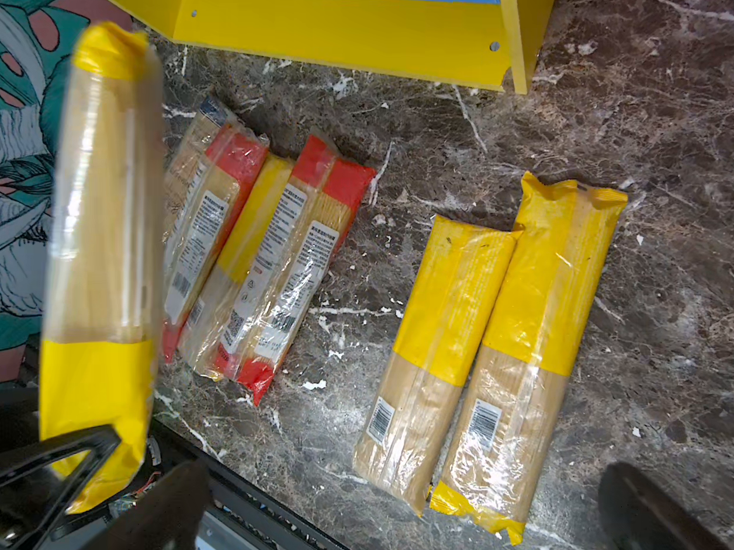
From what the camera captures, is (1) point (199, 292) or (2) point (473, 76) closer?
(2) point (473, 76)

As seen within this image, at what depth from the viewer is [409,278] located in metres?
0.423

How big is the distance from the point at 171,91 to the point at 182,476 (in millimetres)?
620

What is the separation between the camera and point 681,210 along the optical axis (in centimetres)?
31.8

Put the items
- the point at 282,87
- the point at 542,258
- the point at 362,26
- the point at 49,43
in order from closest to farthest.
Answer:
the point at 542,258
the point at 362,26
the point at 282,87
the point at 49,43

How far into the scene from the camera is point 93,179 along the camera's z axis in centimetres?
21.6

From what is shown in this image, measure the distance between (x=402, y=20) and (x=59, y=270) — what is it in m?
0.388

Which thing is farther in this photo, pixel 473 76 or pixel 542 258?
pixel 473 76

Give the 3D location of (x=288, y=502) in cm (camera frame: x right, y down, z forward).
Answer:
(-8.9, 24.7, 48.0)

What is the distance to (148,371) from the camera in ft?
0.828

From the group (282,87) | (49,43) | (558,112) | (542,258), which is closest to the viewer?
(542,258)

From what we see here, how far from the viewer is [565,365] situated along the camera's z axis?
0.337 metres

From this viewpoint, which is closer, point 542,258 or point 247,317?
point 542,258

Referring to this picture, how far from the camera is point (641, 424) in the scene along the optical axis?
0.329 m

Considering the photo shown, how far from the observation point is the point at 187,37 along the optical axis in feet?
1.847

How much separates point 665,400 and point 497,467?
15.5 centimetres

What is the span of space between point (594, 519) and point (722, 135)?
333mm

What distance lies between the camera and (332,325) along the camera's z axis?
1.516ft

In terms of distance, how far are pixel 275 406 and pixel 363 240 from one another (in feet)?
0.712

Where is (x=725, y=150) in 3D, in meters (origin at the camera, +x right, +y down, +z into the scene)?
(0.306, -0.099, 0.305)

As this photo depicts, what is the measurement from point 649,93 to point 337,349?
39.2cm

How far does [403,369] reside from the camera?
1.302ft

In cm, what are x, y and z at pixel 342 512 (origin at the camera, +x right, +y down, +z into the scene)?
(-2.4, 24.5, 45.0)
